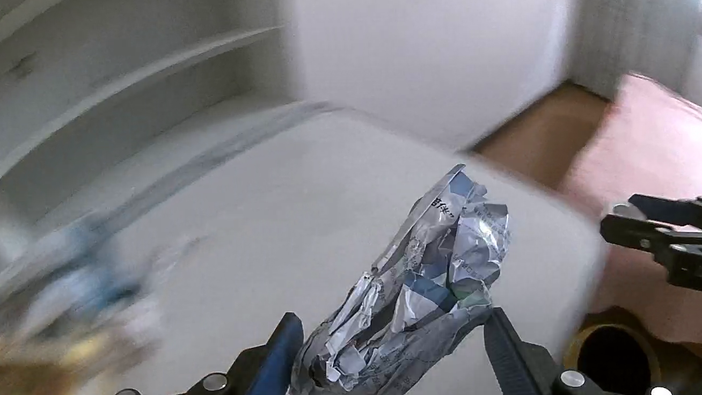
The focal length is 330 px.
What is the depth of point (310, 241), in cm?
26.9
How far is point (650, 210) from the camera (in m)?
0.190
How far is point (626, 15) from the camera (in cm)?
159.1
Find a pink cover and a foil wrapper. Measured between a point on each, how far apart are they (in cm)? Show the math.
Pink cover: pixel (655, 144), depth ≈ 87.7 cm
Foil wrapper: pixel (422, 294), depth ≈ 11.3 cm
Difference in the image plane ≈ 102.1 cm
Depth difference = 87.7 - 11.3 = 76.4 cm
Distance = √(difference in the image plane² + depth difference²) = √(102.1² + 76.4²) = 127.5 cm
